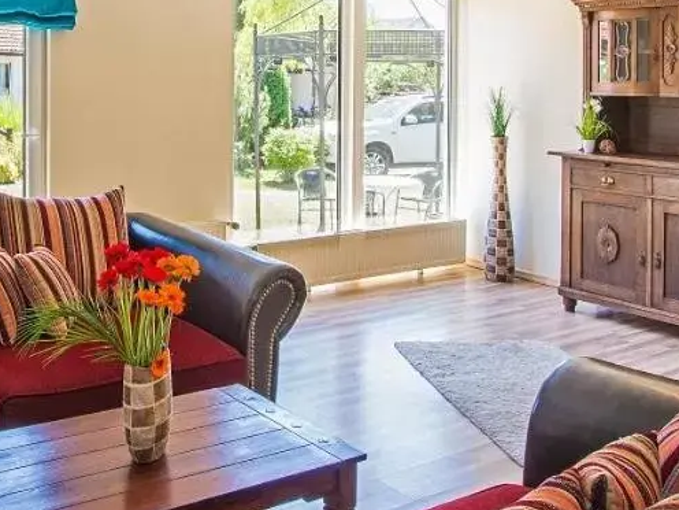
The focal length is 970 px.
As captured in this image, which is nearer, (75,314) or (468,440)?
(75,314)

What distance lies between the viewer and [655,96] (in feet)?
18.6

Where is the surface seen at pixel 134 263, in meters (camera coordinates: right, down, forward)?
(-0.49, 0.02, 2.26)

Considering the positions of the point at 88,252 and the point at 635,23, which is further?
the point at 635,23

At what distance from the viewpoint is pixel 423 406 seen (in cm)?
414

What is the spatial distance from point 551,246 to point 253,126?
2164 mm

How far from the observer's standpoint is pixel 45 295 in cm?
327

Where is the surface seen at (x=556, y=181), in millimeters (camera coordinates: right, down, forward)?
(1391, -491, 6529)

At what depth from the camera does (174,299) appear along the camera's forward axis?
2255mm

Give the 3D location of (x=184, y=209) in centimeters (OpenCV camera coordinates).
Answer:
(-89, -26, 546)

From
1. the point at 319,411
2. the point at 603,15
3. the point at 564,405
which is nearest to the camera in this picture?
the point at 564,405

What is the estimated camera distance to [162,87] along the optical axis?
207 inches

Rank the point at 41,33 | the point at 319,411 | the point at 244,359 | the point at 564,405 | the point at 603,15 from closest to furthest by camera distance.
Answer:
1. the point at 564,405
2. the point at 244,359
3. the point at 319,411
4. the point at 41,33
5. the point at 603,15

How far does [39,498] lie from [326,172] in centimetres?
444

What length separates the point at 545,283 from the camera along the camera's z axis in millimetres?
6646

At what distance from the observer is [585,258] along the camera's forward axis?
586cm

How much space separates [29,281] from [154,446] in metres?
1.23

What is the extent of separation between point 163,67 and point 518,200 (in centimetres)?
276

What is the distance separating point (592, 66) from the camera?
19.2 feet

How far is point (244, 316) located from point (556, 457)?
4.79 ft

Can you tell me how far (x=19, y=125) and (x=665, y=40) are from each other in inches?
137

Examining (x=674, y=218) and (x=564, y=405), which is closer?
(x=564, y=405)

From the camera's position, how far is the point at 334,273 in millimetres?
6326
